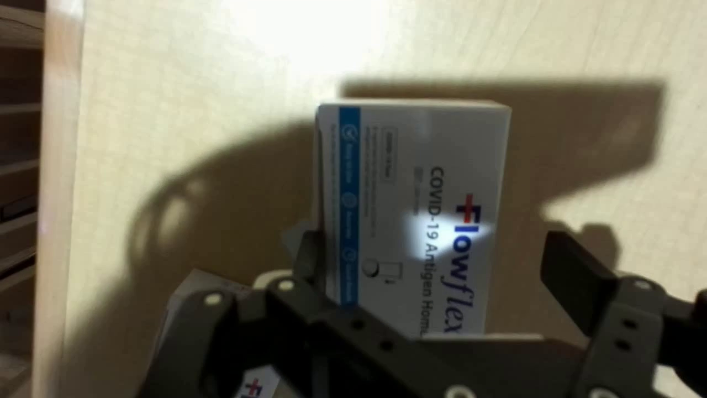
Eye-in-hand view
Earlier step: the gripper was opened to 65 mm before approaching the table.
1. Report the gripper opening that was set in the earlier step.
65 mm
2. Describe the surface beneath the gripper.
A pale, wood-look surface
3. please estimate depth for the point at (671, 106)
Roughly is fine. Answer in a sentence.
The point at (671, 106) has a depth from the camera of 190 mm.
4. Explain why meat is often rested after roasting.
Resting lets the juices redistribute so the meat stays moist when it is cut.
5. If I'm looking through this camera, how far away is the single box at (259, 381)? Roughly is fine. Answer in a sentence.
In camera coordinates, the single box at (259, 381) has a depth of 209 mm.
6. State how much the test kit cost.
Can't tell the price from the photo
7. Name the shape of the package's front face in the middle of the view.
Rectangular
